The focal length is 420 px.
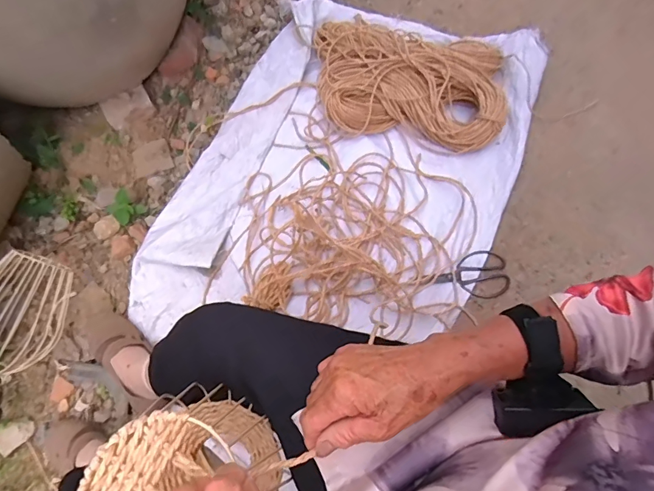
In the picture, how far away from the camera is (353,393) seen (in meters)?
0.327

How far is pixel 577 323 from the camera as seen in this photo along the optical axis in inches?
13.01

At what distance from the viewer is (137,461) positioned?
0.305 metres

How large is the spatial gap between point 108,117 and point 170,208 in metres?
0.329

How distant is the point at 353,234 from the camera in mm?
965

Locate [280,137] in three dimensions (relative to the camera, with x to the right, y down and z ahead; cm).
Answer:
(-12.1, -27.6, 105.8)

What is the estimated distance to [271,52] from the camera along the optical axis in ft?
3.599

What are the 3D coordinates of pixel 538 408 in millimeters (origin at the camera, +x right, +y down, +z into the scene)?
(165, 128, 341)

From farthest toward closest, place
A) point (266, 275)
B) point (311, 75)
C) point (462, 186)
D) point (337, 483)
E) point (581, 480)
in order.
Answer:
point (311, 75)
point (462, 186)
point (266, 275)
point (337, 483)
point (581, 480)

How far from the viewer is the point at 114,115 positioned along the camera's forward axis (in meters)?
1.051

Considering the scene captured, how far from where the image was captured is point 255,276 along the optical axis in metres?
0.900

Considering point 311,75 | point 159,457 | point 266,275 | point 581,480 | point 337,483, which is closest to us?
point 581,480

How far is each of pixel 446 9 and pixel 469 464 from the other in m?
1.316

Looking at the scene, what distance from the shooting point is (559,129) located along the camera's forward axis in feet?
3.476

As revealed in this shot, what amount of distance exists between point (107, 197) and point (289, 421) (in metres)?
0.850

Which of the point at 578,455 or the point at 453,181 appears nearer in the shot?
the point at 578,455

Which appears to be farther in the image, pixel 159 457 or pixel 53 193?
pixel 53 193

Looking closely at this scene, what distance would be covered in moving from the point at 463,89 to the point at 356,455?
914mm

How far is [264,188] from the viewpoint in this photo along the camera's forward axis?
100.8 cm

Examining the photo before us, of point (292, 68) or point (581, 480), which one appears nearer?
point (581, 480)

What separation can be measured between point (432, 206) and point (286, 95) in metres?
0.485

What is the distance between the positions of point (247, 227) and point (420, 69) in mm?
586

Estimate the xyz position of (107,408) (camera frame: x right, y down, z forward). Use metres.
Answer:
(-0.443, 0.327, 0.834)
